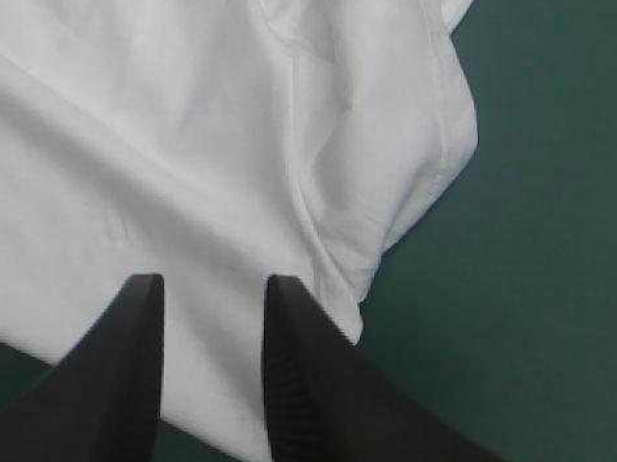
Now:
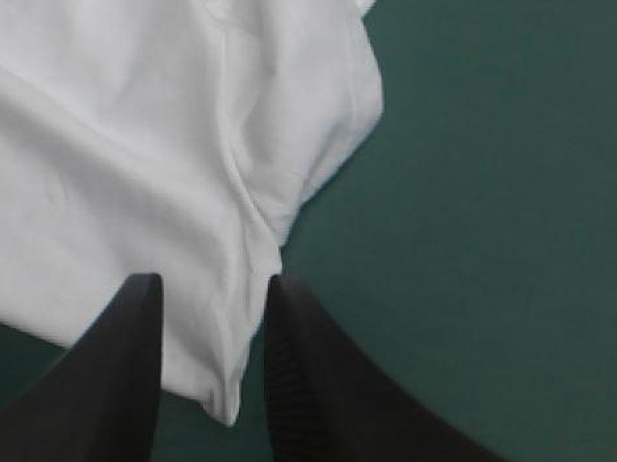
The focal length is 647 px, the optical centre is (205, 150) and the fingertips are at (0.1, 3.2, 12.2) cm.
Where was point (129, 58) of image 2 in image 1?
[189, 85]
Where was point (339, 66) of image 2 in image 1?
[424, 95]
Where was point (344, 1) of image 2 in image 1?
[429, 18]
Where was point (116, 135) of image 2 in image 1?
[176, 170]
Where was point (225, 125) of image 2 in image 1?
[294, 162]
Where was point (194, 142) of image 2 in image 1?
[261, 181]
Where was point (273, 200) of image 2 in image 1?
[350, 250]
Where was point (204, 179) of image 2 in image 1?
[271, 222]
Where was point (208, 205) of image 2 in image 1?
[276, 252]
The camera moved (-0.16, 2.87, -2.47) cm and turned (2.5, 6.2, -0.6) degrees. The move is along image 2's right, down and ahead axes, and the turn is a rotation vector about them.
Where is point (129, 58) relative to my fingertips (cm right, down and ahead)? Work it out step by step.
In image 1: (189, 85)
Lens distortion: small
Corrected for the turn = (189, 85) rotated by (-2.5, -6.2, 0.6) degrees = (119, 112)
Parallax in y = 112 - 58 = 54 px
Pixels from centre = 112 - 150 = -38 px
Depth = (focal length × move down - pixels from centre × move ahead) / parallax = (647 × 2.87 - (-38) × (-2.47)) / 54 = (1856.89 - 93.86) / 54 = 1763.03 / 54 = 32.6 cm
Right of the camera = (x - centre x) × depth / focal length = (129 - 205) × 32.6 / 647 = -3.8 cm
Down from the camera = (y - centre y) × depth / focal length = (58 - 150) × 32.6 / 647 = -4.6 cm
Offset = (right, down, depth) - fingertips = (-3.8, -4.6, 32.6) - (0.1, 3.2, 12.2) = (-3.9, -7.8, 20.4) cm
Between the fingers? no
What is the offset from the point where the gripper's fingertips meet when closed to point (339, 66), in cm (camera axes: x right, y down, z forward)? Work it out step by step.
In image 1: (424, 95)
Lens distortion: small
Corrected for the turn = (424, 95) rotated by (-2.5, -6.2, 0.6) degrees = (348, 126)
Parallax in y = 126 - 66 = 60 px
Pixels from centre = 126 - 150 = -24 px
Depth = (focal length × move down - pixels from centre × move ahead) / parallax = (647 × 2.87 - (-24) × (-2.47)) / 60 = (1856.89 - 59.28) / 60 = 1797.61 / 60 = 30.0 cm
Right of the camera = (x - centre x) × depth / focal length = (339 - 205) × 30.0 / 647 = 6.2 cm
Down from the camera = (y - centre y) × depth / focal length = (66 - 150) × 30.0 / 647 = -3.9 cm
Offset = (right, down, depth) - fingertips = (6.2, -3.9, 30.0) - (0.1, 3.2, 12.2) = (6.1, -7.1, 17.8) cm
Between the fingers? no
